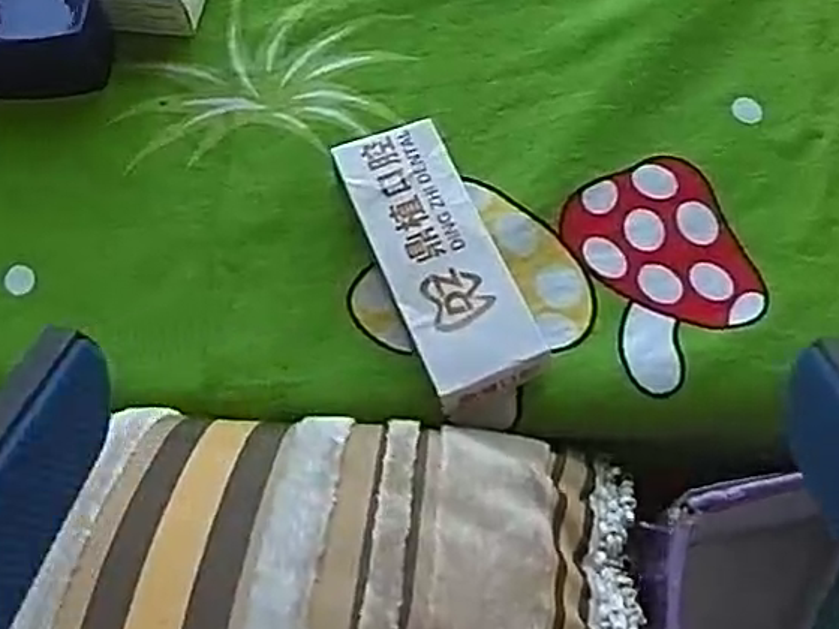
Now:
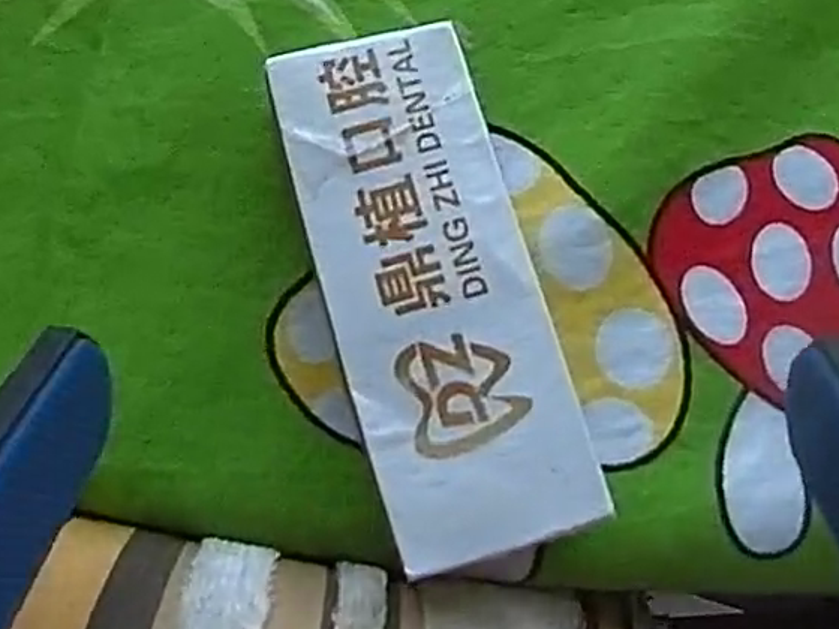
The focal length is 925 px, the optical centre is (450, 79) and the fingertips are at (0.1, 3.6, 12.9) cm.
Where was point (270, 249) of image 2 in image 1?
[344, 256]
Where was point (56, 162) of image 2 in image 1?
[212, 227]
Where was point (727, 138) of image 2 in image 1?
[601, 165]
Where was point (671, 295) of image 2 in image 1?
[577, 254]
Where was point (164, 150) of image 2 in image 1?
[275, 212]
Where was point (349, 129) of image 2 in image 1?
[381, 177]
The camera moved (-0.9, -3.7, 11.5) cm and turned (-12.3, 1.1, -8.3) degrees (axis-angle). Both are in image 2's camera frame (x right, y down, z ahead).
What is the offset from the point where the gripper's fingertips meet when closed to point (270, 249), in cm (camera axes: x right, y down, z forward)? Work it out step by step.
Match in image 1: (344, 256)
Lens distortion: small
Without the rotation = (344, 256) rotated by (12.3, -1.1, 8.3) degrees = (318, 38)
Disparity in y = 38 − 249 = -211 px
Pixels from centre = 38 − 79 = -41 px
Depth = (focal length × move down − pixels from centre × move ahead) / disparity = (925 × (-3.7) − (-41) × 11.5) / (-211) = (-3422.5 − (-471.5)) / (-211) = -2951 / (-211) = 14.0 cm
Right of the camera = (x − centre x) × depth / focal length = (270 − 450) × 14.0 / 925 = -2.7 cm
Down from the camera = (y − centre y) × depth / focal length = (249 − 79) × 14.0 / 925 = 2.6 cm
Offset = (right, down, depth) − fingertips = (-2.7, 2.6, 14.0) − (0.1, 3.6, 12.9) = (-2.8, -1.0, 1.1) cm
Between the fingers? maybe
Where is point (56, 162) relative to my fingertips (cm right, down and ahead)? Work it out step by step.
Match in image 1: (212, 227)
Lens distortion: large, but it has little effect on this depth
Without the rotation = (212, 227) rotated by (12.3, -1.1, 8.3) degrees = (190, -9)
Disparity in y = -9 − 162 = -171 px
Pixels from centre = -9 − 79 = -88 px
Depth = (focal length × move down − pixels from centre × move ahead) / disparity = (925 × (-3.7) − (-88) × 11.5) / (-171) = (-3422.5 − (-1012)) / (-171) = -2410.5 / (-171) = 14.1 cm
Right of the camera ≈ -6.5 cm
Down from the camera ≈ 1.4 cm
Offset = (right, down, depth) − fingertips = (-6.5, 1.4, 14.1) − (0.1, 3.6, 12.9) = (-6.6, -2.2, 1.2) cm
Between the fingers? no
